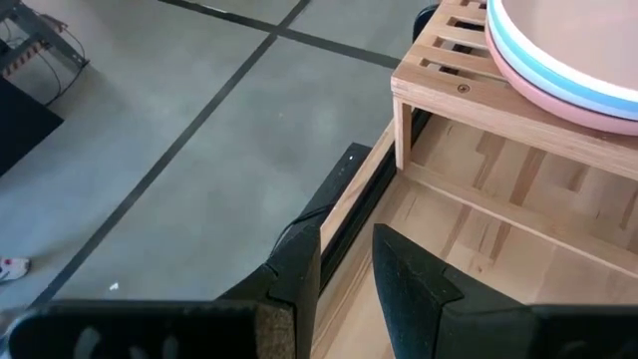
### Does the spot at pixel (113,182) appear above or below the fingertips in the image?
above

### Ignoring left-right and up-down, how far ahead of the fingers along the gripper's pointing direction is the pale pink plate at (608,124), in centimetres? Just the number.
9.3

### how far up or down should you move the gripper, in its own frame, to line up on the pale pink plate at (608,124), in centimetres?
up by 2.3

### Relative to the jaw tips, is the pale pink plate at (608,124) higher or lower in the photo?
higher

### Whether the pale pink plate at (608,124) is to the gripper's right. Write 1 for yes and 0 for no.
1

